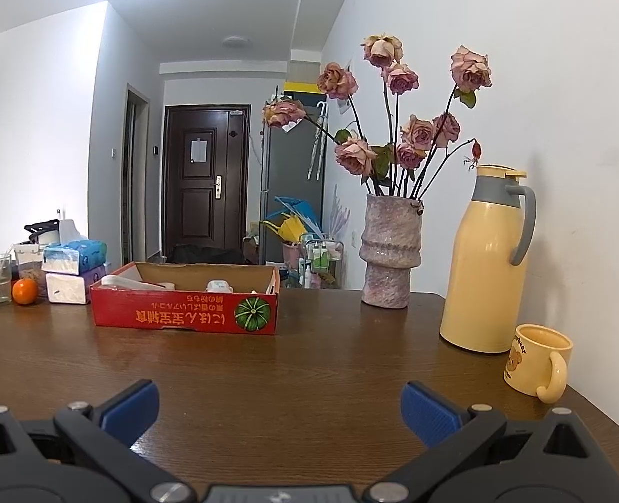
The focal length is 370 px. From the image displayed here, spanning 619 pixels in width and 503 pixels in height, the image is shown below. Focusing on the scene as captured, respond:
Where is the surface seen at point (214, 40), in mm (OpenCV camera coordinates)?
(-1020, -2435, 3652)

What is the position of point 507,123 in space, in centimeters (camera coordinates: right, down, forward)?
(45.8, -30.6, 73.7)

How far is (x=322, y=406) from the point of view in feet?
1.308

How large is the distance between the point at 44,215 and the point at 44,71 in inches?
51.74

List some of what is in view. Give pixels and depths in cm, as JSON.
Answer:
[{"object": "tall yellow flask", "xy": [487, 259], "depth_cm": 55.6}, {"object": "yellow mug", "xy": [538, 359], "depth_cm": 41.8}]

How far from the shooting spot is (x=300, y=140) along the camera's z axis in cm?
325.8

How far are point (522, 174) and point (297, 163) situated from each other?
9.452 ft

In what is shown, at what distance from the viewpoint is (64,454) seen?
6.6 centimetres

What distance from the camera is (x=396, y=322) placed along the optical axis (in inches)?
27.67

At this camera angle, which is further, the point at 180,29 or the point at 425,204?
the point at 180,29

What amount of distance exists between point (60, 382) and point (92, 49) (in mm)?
3177

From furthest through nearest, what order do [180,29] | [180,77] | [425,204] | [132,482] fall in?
[180,77], [180,29], [425,204], [132,482]

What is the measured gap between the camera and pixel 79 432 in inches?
2.50

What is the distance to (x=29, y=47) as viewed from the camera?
2287 mm

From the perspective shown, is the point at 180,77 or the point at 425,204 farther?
the point at 180,77

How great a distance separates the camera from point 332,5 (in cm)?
260.1

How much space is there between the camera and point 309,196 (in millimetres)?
3356

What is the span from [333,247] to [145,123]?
307.1 cm
